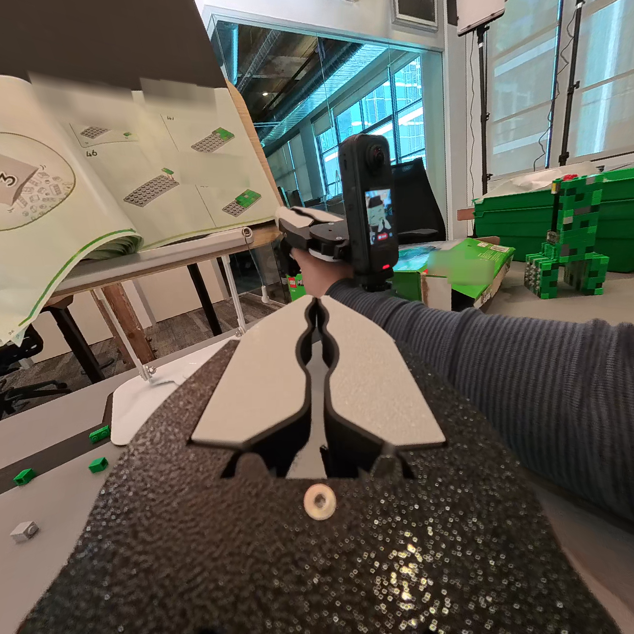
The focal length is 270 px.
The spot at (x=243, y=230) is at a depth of 0.33m.
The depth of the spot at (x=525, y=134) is 3.27m.
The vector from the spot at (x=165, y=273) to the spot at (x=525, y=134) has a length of 4.77m.
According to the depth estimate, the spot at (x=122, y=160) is 0.28m from the camera.
